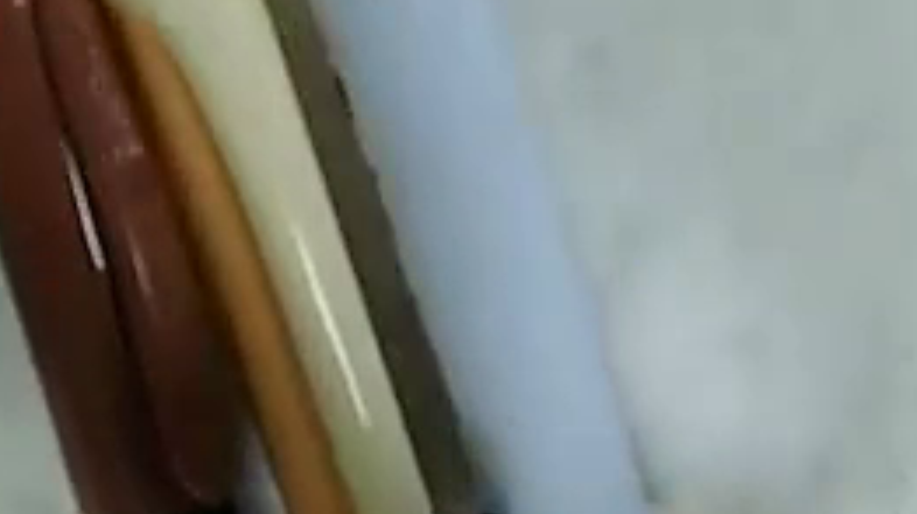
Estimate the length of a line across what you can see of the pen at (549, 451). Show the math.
Real size ≈ 1.2 cm
Edges: (488, 472), (624, 426)
Size in pixels = √((624 − 488)² + (472 − 426)²) = 144 px
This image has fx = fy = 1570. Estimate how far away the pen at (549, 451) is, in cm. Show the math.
Distance from the camera = focal length × real size / size in pixels = 1570 × 1.2 / 144 = 13.1 cm
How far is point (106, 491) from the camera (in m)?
0.13
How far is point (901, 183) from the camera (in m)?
0.13
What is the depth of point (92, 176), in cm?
12.3
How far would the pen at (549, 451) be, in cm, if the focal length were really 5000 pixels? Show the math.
Distance from the camera = focal length × real size / size in pixels = 5000 × 1.2 / 144 = 41.7 cm
